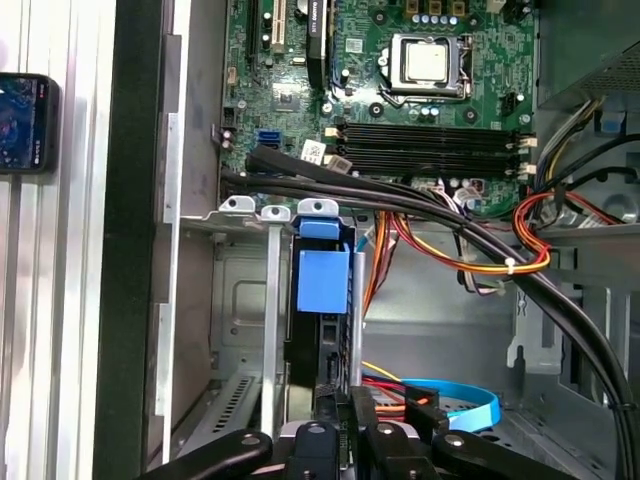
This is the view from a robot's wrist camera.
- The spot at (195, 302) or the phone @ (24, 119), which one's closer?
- The spot at (195, 302).
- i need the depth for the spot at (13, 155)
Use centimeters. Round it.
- 31cm.
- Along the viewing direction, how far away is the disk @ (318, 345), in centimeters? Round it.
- 17cm.
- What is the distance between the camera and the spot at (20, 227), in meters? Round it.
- 0.33m.
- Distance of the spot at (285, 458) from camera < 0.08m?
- No.
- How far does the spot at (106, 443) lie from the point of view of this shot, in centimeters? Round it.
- 15cm.
